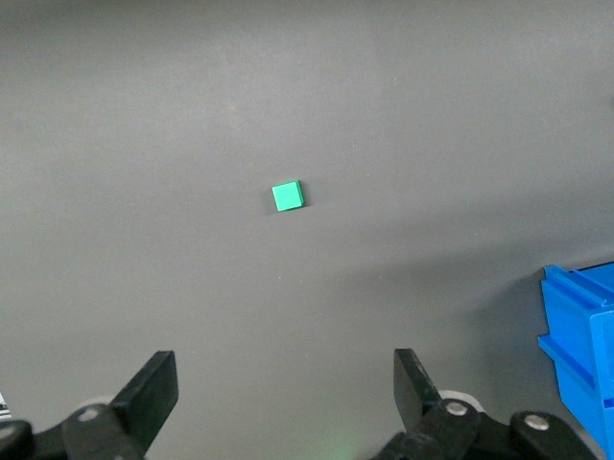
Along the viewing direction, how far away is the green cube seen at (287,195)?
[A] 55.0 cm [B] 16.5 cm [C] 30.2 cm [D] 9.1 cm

[A]

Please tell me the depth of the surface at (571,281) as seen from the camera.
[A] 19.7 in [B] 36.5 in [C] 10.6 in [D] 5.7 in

[A]

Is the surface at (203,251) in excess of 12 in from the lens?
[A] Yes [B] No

[A]

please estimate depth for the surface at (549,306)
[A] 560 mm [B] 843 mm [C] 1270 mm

[A]

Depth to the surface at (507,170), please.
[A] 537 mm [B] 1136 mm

[A]

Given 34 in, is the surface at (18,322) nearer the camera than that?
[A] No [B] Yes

[B]

